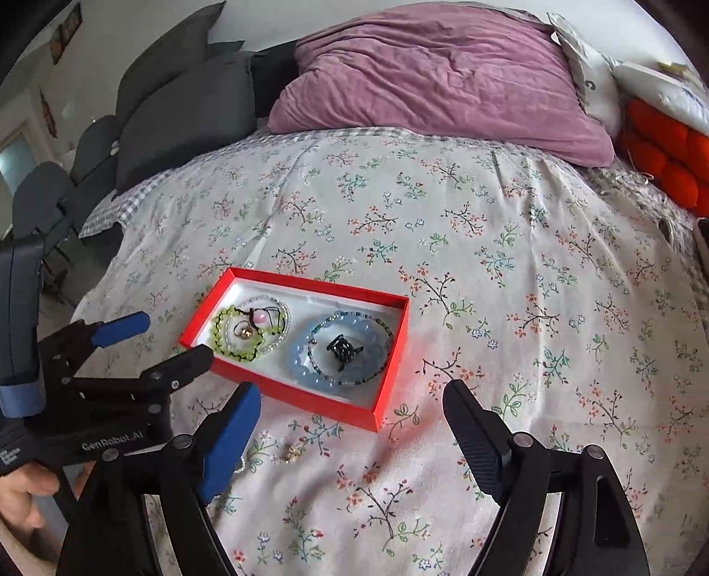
Relative to the camera, the spot at pixel <510, 175> sits at a depth of 34.5 cm.
Relative to the camera, the spot at pixel <344, 287> sits at a depth of 22.5 cm.
Relative to the camera, the spot at pixel <237, 179> sits at a depth of 45.2 cm.
Relative to the camera, the spot at pixel <292, 143> sits at a depth of 50.5 cm.
Relative to the camera, the spot at pixel <448, 271> sits at a depth of 27.8 cm.
